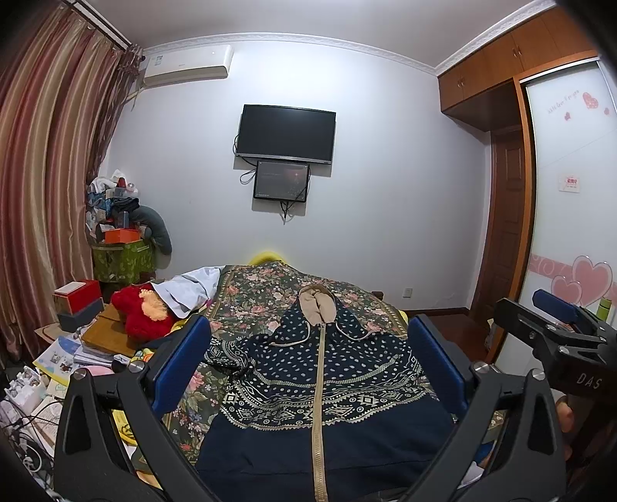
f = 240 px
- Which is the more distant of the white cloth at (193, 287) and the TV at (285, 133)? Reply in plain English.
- Between the white cloth at (193, 287) and the TV at (285, 133), the object deeper in the scene is the TV.
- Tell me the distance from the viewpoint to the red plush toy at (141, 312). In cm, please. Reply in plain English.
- In this image, the depth of the red plush toy at (141, 312) is roughly 62.2 centimeters.
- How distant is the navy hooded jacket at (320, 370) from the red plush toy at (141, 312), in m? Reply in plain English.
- Taking depth into account, the red plush toy at (141, 312) and the navy hooded jacket at (320, 370) are 0.601 meters apart.
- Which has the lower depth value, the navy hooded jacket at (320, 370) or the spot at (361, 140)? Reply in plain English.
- In the depth comparison of the navy hooded jacket at (320, 370) and the spot at (361, 140), the closer one is the navy hooded jacket at (320, 370).
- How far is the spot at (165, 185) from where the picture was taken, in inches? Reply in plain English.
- The z-distance from the camera to the spot at (165, 185) is 65.6 inches.
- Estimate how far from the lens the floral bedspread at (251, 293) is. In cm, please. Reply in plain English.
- The camera is separated from the floral bedspread at (251, 293) by 95.2 centimeters.
